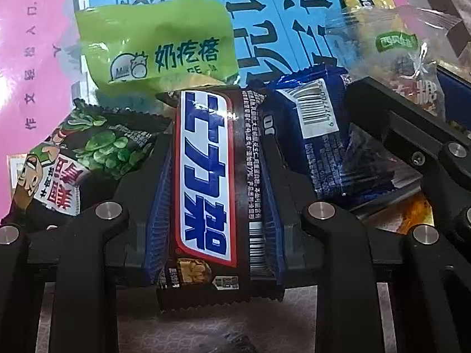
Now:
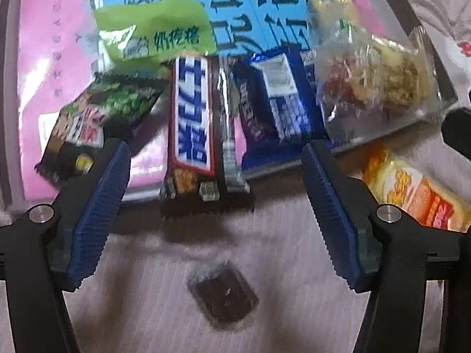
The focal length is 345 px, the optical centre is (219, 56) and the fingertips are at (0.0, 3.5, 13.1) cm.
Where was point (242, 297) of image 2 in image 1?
out of view
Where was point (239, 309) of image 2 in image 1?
out of view
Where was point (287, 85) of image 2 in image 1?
[326, 120]
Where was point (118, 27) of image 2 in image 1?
[107, 37]
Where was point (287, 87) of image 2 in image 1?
[325, 124]
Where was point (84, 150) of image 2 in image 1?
[54, 216]
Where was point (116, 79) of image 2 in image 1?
[101, 113]
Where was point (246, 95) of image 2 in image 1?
[273, 133]
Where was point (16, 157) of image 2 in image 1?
out of view
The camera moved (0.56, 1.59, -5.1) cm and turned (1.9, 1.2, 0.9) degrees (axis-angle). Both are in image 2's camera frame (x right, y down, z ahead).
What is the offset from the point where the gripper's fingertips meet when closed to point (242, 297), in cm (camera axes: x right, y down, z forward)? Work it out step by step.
Same point in image 1: out of view, so can't triangulate
Estimated depth ≈ 13.8 cm
Right of the camera ≈ 1.1 cm
Down from the camera ≈ 11.8 cm
From the fingertips = (right, down, depth) - fingertips = (1.1, 11.8, 13.8) - (0.0, 3.5, 13.1) = (1.1, 8.3, 0.7) cm
Between the fingers? no
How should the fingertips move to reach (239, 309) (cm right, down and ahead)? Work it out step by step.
Same point in image 1: out of view, so can't triangulate
Estimated depth ≈ 13.5 cm
Right of the camera ≈ 1.0 cm
Down from the camera ≈ 12.4 cm
From the fingertips = (right, down, depth) - fingertips = (1.0, 12.4, 13.5) - (0.0, 3.5, 13.1) = (1.0, 8.9, 0.4) cm
Between the fingers? no
